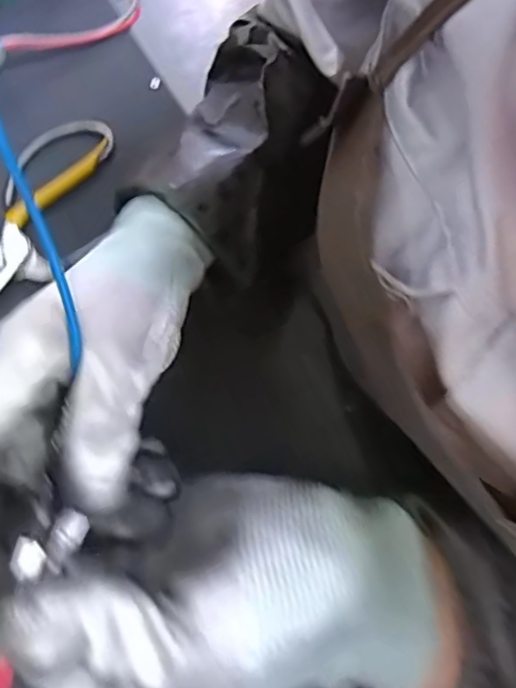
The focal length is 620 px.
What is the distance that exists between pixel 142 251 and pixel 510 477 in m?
0.159

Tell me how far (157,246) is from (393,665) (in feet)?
0.559

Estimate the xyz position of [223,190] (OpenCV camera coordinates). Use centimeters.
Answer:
(-1.7, -7.4, 29.1)

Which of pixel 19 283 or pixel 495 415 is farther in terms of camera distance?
pixel 19 283

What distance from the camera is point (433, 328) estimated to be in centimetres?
21.3

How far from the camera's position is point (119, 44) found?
0.454 m

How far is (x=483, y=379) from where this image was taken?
215mm

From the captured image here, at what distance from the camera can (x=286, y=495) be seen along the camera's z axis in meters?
0.257

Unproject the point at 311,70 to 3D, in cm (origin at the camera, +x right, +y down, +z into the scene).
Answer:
(3.0, -14.9, 32.0)

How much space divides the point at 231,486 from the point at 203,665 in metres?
0.067

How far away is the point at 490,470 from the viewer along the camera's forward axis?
0.227m

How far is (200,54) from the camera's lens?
4.438ft

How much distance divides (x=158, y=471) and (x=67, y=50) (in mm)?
346

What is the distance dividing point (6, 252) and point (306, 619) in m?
0.269

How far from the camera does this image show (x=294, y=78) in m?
0.314

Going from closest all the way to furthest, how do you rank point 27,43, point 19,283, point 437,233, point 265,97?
point 437,233 < point 265,97 < point 19,283 < point 27,43

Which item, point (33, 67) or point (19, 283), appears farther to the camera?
point (33, 67)

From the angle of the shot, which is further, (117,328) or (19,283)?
(19,283)

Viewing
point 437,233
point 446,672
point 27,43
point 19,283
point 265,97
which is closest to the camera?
point 437,233

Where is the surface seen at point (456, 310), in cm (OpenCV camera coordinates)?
(6.2, -1.2, 20.6)

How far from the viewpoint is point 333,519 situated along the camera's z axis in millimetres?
248

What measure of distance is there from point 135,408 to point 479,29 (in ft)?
0.576

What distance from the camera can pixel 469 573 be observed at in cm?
24.6
